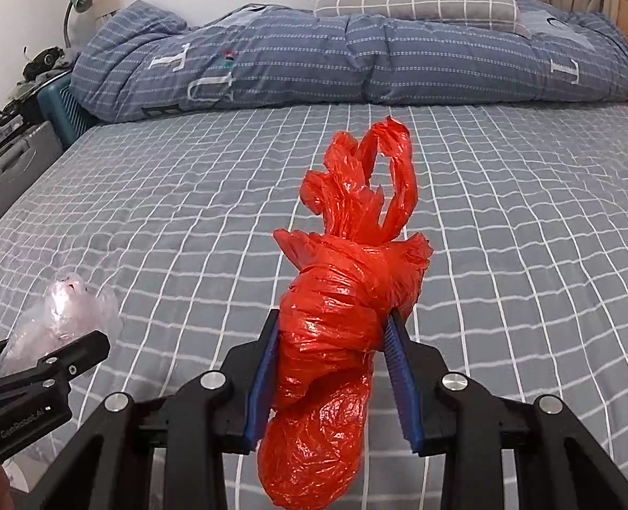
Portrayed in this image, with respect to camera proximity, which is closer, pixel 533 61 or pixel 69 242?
pixel 69 242

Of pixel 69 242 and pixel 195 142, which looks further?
pixel 195 142

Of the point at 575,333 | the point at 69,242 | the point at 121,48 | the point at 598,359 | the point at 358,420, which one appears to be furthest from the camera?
the point at 121,48

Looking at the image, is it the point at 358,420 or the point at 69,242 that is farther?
the point at 69,242

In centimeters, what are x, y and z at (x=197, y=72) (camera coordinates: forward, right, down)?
(75.0, -32.4, -48.8)

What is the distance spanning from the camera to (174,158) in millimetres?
657

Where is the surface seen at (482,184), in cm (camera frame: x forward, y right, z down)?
(45.8, 26.3, -10.9)

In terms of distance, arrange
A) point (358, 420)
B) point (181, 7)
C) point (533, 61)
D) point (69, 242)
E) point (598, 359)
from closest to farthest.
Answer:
1. point (358, 420)
2. point (598, 359)
3. point (69, 242)
4. point (533, 61)
5. point (181, 7)

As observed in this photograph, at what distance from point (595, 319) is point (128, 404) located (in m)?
0.409

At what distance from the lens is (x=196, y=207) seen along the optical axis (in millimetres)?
498

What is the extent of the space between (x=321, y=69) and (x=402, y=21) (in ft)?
0.829

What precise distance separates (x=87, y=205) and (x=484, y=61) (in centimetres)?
95.8

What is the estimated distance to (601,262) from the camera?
0.306 m

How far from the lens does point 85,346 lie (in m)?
0.149

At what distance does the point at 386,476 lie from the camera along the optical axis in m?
0.204

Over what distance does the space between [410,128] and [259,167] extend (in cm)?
32.9

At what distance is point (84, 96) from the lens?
83.1cm

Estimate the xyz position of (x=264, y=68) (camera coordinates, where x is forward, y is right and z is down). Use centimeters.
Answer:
(70.8, -12.8, -45.3)

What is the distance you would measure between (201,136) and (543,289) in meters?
0.758

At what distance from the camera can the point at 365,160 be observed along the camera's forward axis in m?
0.142

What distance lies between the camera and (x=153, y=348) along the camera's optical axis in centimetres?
32.2

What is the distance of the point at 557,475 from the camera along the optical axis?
0.039 metres

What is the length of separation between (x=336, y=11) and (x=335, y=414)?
989 mm
